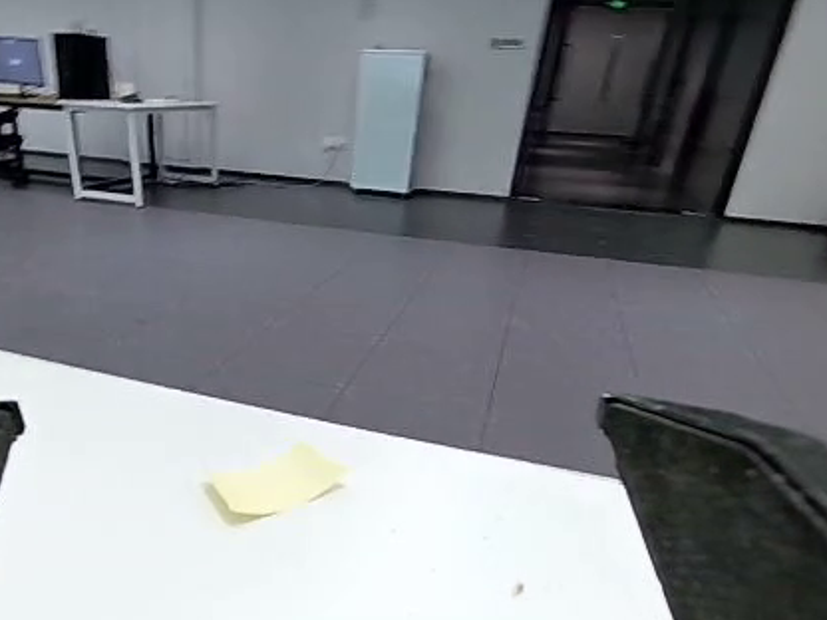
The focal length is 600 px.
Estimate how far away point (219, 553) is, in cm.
35.8
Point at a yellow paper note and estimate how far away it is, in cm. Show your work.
Pixel: (279, 483)
Edge pixels: (224, 502), (335, 463)
Apparent span = √((335 - 224)² + (502 - 463)²) = 118 px
Real span ≈ 8.7 cm
Depth = focal length × real span / apparent span = 600 × 8.7 / 118 = 44.2 cm
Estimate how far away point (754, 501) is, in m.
0.063
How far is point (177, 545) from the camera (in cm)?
36.4
